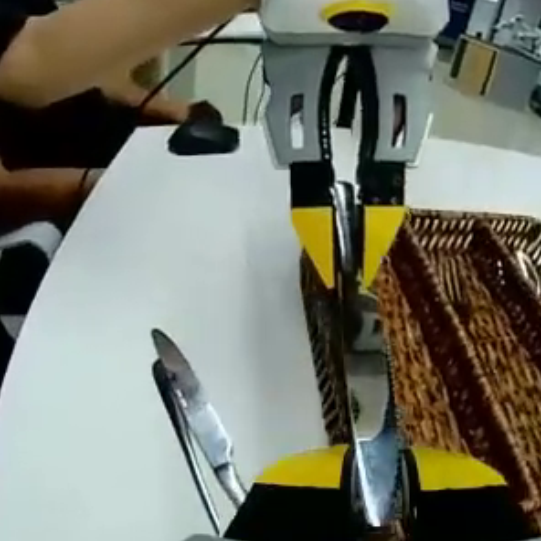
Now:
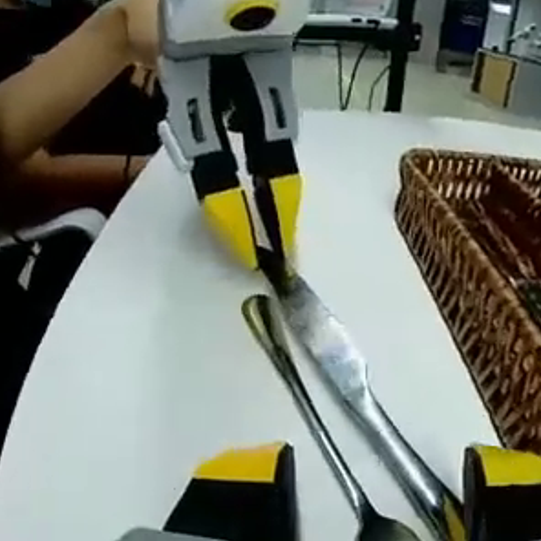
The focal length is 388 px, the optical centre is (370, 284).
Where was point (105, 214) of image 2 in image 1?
[61, 230]
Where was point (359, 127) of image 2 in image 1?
hidden
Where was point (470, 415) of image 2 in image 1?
hidden
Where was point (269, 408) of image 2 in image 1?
[167, 460]
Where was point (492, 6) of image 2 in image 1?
out of view
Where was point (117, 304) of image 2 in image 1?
[58, 356]
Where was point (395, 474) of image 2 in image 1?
hidden
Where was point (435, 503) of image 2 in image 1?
out of view
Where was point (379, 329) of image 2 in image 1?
[260, 395]
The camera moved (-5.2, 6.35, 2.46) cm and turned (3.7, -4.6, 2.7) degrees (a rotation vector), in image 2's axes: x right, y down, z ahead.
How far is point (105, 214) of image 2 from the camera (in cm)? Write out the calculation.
In image 1: (61, 230)
Lens distortion: too large to triangulate
Depth by eye ≈ 45.5 cm
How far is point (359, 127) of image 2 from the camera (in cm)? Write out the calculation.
In image 1: hidden, so can't triangulate
Depth by eye ≈ 50.5 cm
